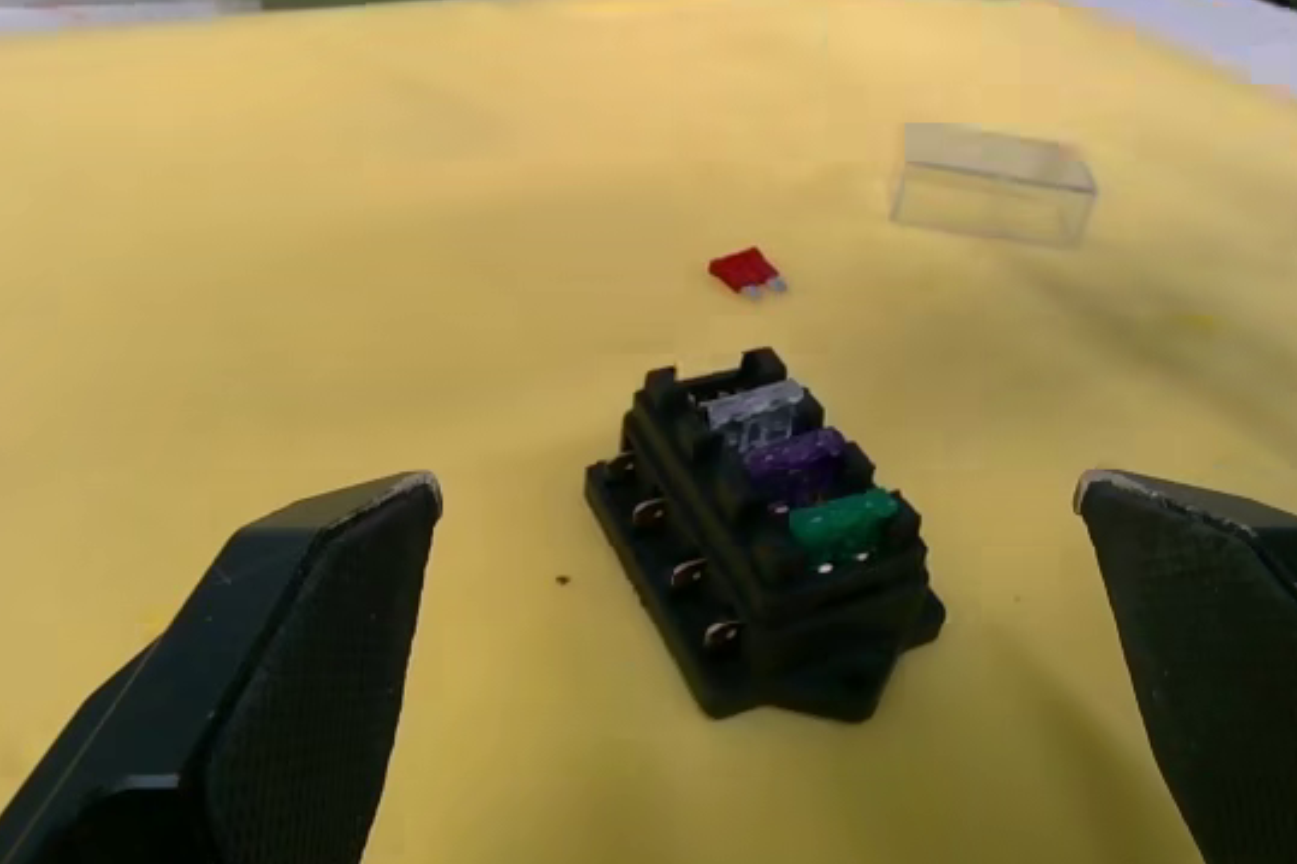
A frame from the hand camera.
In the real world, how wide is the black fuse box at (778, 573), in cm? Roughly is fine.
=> Around 5 cm across.
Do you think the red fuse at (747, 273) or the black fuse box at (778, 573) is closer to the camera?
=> Going with the black fuse box.
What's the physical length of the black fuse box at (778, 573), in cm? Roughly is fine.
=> It comes to about 7 cm.
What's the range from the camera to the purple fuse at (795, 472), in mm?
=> 175 mm, roughly.
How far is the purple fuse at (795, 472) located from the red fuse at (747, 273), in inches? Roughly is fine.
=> About 5 in.
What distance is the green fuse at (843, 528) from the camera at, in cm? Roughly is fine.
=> I'd estimate 16 cm.
